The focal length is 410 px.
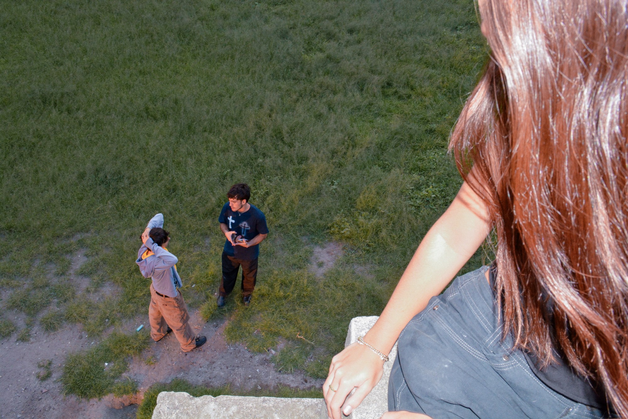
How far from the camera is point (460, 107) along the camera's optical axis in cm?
776

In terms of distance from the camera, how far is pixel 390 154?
6.92m

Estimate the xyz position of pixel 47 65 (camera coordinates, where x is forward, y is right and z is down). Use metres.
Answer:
(8.96, -5.78, -3.12)

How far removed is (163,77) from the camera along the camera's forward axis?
8.79m

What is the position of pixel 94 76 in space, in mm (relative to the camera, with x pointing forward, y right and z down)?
(8719, -4630, -2808)

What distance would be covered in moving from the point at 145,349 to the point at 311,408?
253cm

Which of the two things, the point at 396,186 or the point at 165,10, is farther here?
the point at 165,10

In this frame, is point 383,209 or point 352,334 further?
point 383,209

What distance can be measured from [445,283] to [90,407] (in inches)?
160

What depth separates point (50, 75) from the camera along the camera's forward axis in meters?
8.60

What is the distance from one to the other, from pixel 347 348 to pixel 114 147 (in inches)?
268

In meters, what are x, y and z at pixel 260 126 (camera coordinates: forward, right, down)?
(7.48, -0.98, -1.50)

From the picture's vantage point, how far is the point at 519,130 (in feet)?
2.26

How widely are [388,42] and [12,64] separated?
27.8 feet

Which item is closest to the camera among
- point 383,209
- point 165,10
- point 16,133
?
point 383,209

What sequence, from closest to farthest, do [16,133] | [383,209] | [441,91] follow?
[383,209], [16,133], [441,91]

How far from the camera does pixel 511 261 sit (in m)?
0.91

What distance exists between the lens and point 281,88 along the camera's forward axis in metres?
8.50

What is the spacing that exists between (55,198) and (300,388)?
4.59 m

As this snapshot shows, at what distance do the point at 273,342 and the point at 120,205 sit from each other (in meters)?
3.26

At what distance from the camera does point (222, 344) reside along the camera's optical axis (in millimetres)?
4465

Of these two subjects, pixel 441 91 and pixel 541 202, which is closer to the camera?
pixel 541 202

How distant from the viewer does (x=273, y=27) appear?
33.9 feet
